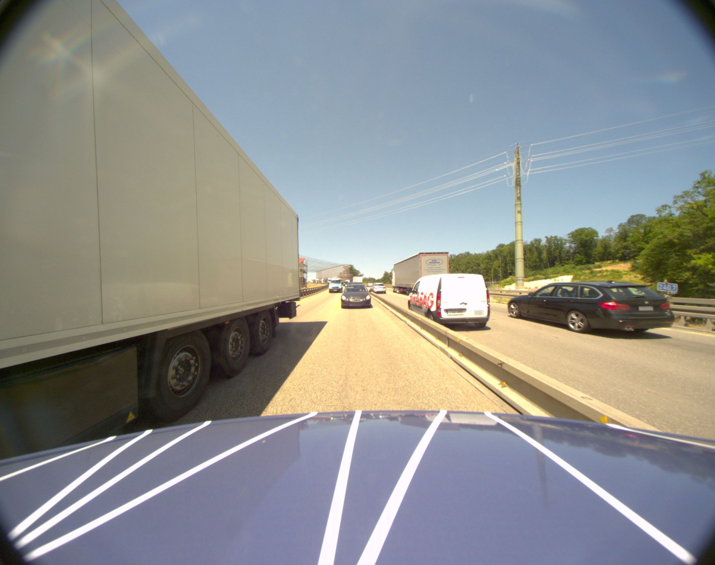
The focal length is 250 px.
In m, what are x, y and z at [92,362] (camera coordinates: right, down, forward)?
(-2.01, 0.58, 1.90)

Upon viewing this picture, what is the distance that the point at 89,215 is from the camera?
1911mm

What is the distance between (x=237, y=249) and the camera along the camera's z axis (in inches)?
169

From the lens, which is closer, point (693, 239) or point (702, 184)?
point (702, 184)

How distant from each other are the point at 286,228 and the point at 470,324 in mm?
5604

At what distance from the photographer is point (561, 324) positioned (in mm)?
7598

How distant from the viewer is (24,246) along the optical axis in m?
1.53

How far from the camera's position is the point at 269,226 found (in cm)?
585

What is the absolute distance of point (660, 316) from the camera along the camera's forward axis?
17.1 ft

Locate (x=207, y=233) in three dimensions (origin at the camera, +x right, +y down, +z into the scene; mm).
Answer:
(-2061, -708, 3418)

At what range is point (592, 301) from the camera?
6801 mm

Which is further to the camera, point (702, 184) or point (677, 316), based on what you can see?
point (702, 184)

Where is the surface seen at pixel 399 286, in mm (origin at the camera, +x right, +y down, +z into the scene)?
(5124, 188, 32037)

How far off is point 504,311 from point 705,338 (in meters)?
3.48

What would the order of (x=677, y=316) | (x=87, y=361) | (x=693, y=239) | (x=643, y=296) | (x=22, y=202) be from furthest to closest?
(x=693, y=239) → (x=643, y=296) → (x=677, y=316) → (x=87, y=361) → (x=22, y=202)

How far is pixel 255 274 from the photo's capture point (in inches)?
197

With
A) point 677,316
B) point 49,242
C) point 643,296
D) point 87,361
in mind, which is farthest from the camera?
point 643,296

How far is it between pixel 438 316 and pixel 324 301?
51.3ft

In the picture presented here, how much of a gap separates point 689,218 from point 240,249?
68.5m

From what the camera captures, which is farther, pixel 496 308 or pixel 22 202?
pixel 496 308

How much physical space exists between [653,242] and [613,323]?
2797 inches

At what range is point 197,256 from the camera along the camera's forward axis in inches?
127

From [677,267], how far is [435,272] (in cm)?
5732
